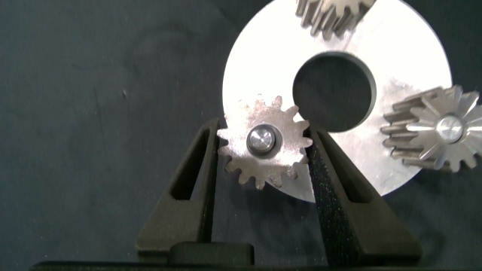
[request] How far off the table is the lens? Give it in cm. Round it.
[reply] Approximately 16 cm.
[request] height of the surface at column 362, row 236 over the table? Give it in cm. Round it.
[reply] Approximately 9 cm.
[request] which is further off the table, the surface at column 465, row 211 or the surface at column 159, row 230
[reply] The surface at column 159, row 230.
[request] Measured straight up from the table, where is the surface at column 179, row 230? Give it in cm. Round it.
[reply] Approximately 9 cm.
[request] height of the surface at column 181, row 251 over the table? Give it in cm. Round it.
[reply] Approximately 10 cm.
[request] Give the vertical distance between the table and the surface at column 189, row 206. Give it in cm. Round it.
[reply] Approximately 9 cm.
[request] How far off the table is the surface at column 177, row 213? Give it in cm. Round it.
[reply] Approximately 9 cm.
